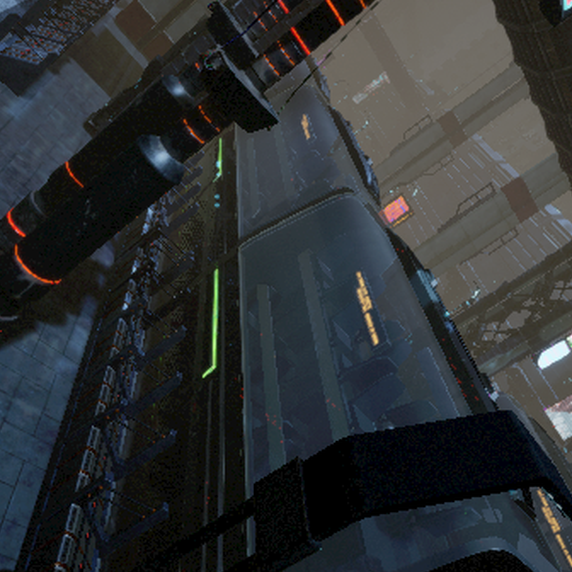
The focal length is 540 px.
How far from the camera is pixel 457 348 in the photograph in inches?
292

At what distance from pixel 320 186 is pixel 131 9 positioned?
43.4 feet

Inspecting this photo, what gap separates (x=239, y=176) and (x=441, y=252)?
1653cm

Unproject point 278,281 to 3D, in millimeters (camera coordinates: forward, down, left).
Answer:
(12154, -37, 94)

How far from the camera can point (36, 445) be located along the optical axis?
7.44 meters

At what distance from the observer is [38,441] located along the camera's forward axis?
7496 mm

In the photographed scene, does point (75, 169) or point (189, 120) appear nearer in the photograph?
point (189, 120)

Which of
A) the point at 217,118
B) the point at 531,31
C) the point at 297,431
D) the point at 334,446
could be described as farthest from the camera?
the point at 531,31

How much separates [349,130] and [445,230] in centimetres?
1370

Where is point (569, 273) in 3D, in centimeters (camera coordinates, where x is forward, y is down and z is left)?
(2063, -50, -1139)

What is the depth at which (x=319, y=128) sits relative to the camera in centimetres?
1888

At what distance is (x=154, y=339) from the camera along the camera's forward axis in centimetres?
1293

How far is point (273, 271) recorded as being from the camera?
12004mm

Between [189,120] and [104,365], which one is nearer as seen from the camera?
[189,120]

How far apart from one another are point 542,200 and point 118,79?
19.8 metres

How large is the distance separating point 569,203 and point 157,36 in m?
64.2

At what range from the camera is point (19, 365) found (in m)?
8.11

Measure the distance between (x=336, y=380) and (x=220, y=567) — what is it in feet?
8.91

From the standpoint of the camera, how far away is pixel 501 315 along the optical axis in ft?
70.6

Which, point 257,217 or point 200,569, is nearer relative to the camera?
point 200,569

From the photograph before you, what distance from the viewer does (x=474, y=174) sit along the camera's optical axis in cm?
5232

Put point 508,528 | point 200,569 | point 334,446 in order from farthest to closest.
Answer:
point 508,528 → point 200,569 → point 334,446

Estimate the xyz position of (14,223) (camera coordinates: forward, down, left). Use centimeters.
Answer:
(859, -82, 380)
